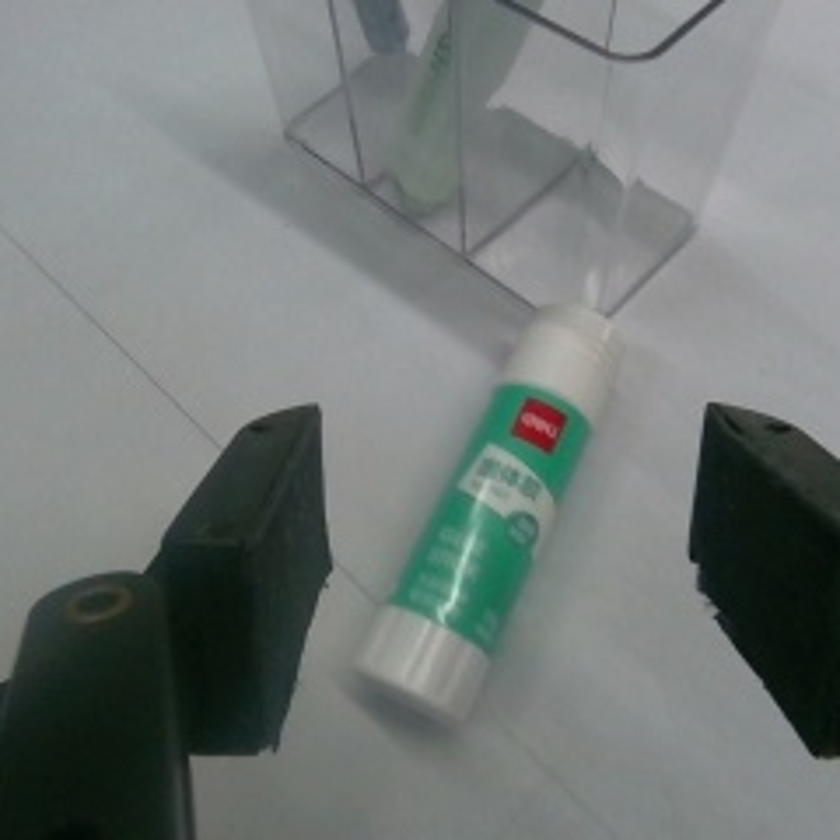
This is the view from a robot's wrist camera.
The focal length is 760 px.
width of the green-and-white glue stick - 0.9 inches.
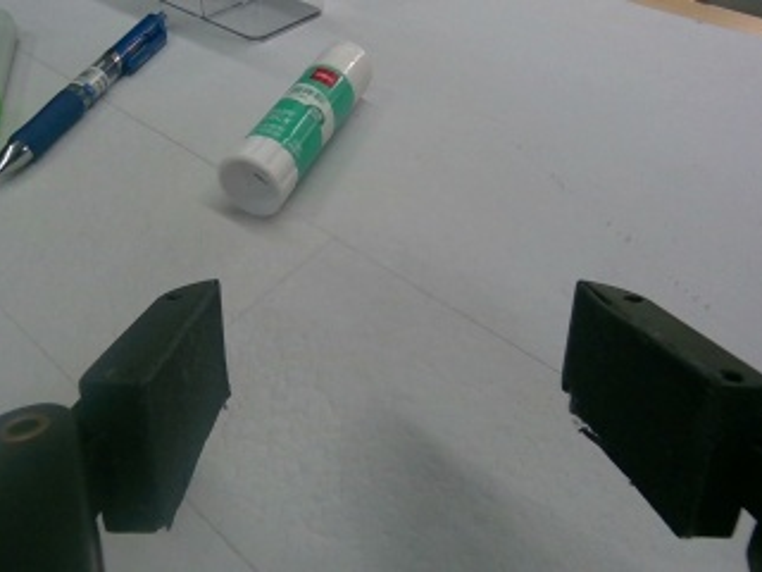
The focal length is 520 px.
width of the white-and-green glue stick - 1.0 inches.
